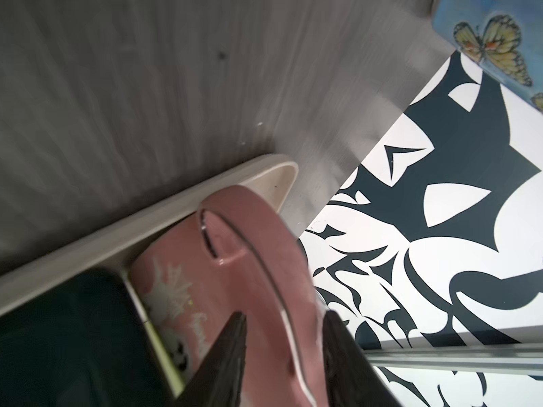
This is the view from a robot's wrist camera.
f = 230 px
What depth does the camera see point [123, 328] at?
10.8 centimetres
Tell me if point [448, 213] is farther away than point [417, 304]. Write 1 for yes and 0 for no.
0
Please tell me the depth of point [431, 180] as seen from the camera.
37.5 centimetres
